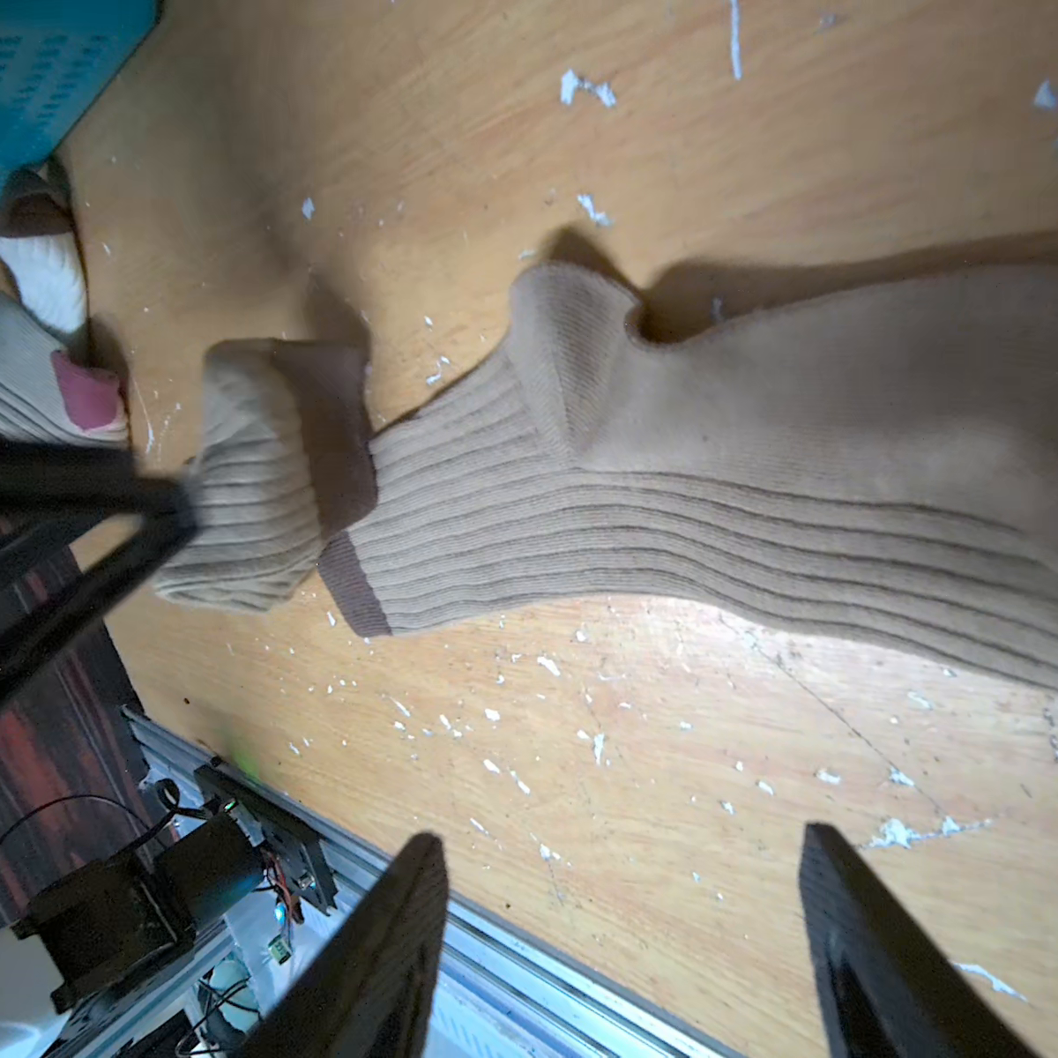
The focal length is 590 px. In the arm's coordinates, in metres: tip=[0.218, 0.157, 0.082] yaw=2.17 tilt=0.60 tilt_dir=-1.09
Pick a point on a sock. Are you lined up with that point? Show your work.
Sock: at (994, 472)
Going straight down, the gripper lands at: (777, 632)
Gap right in the image: about 0.039 m
Gap up in the image: about 0.048 m
Image right, in the arm's axes = (cos(yaw), sin(yaw)) = (cos(2.17), sin(2.17)) = (-0.564, 0.826)
Image up, in the arm's axes = (-sin(yaw), cos(yaw)) = (-0.826, -0.564)
Move = gap right * image right + gap up * image up = 0.039 * (-0.564, 0.826) + 0.048 * (-0.826, -0.564) = (-0.062, 0.005) m
New position = tip + move = (0.218, 0.157) + (-0.062, 0.005) = (0.156, 0.162) m
Length of the move = sqrt((-0.062)^2 + 0.005^2) = 0.062 m
Lined up (within 0.02 m)? 0.062 >= 0.02, so no
